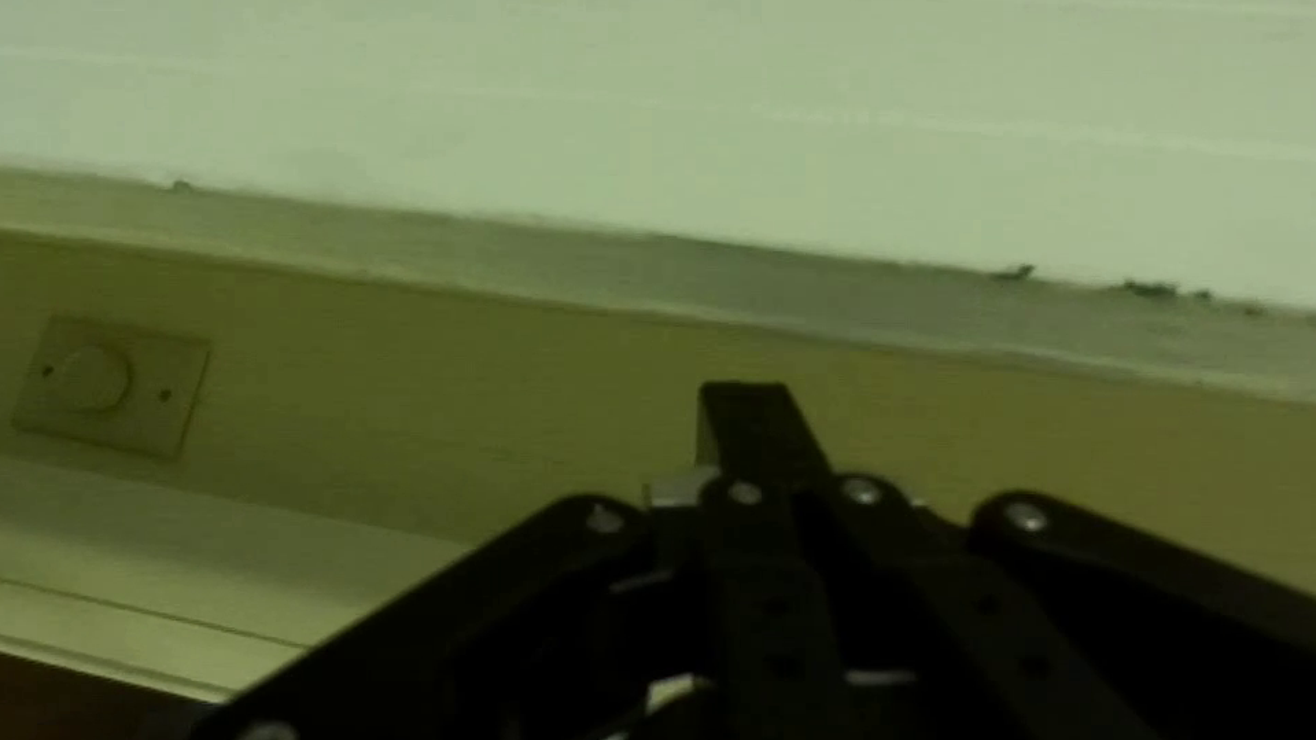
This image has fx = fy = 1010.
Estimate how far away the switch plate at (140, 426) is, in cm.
59.4
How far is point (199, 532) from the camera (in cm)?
54.2
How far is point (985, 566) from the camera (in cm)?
10.5
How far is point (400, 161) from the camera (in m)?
0.186
